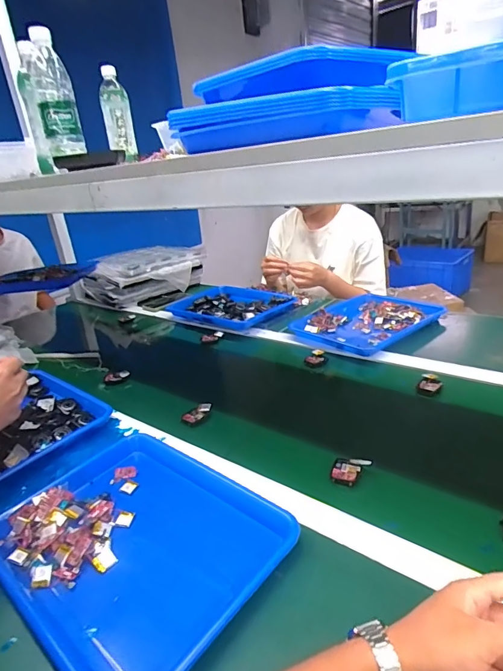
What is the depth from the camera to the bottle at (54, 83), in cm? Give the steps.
Edges: (39, 25), (68, 156)
Real size across the view ≈ 24.0 cm
Apparent size = sqrt((68 - 39)^2 + (156 - 25)^2) = 134 px
Focal length ≈ 420 px
Distance = focal length * real size / apparent size = 420 * 24.0 / 134 = 75.2 cm
